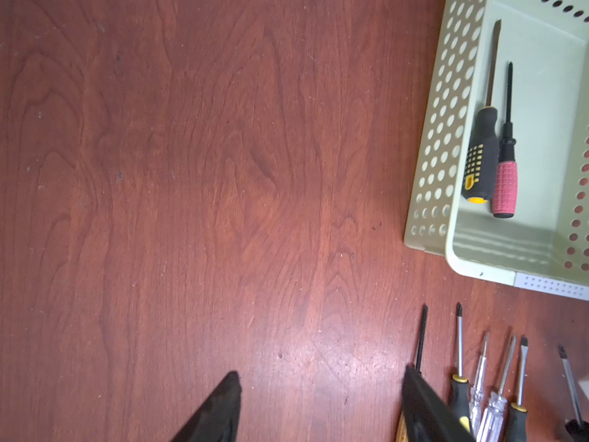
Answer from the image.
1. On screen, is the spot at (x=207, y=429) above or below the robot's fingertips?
below
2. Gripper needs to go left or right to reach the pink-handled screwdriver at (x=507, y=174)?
right
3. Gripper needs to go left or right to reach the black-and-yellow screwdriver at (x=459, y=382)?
right
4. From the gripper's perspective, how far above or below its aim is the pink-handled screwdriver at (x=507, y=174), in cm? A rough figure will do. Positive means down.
-2
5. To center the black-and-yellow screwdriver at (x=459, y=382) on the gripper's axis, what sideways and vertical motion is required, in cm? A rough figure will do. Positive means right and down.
15, 17
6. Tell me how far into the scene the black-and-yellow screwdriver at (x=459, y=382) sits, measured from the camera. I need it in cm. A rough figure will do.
27
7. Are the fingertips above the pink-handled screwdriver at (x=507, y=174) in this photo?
no
